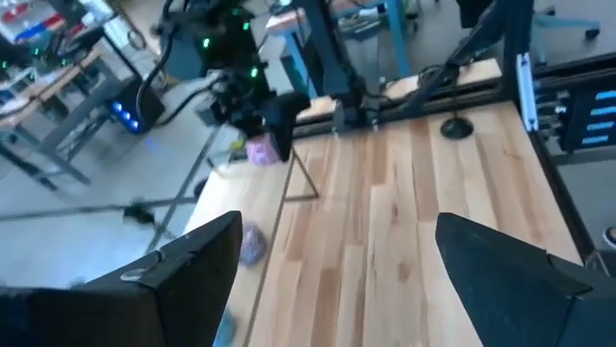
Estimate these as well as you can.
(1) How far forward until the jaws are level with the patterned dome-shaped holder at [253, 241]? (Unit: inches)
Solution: 12.1 inches forward.
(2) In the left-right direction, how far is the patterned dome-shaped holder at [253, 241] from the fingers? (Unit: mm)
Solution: 96 millimeters left, roughly.
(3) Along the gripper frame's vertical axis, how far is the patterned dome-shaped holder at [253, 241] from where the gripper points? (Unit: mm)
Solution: It's 195 millimeters down.
